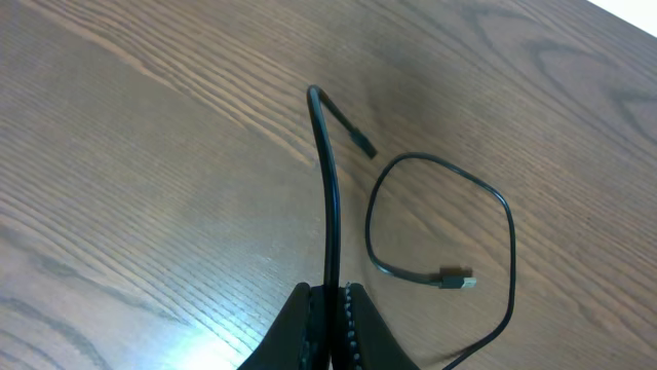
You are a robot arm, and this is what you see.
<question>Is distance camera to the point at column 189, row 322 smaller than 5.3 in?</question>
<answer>no</answer>
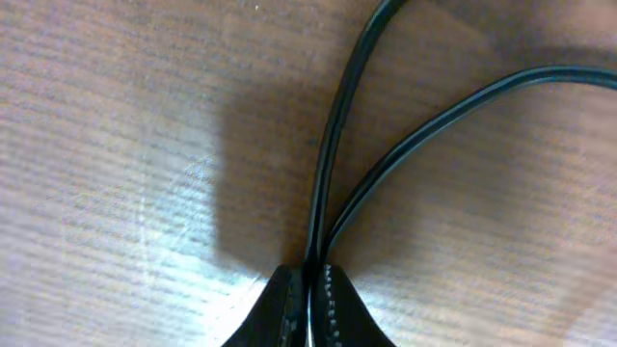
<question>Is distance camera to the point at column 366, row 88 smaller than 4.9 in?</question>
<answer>yes</answer>
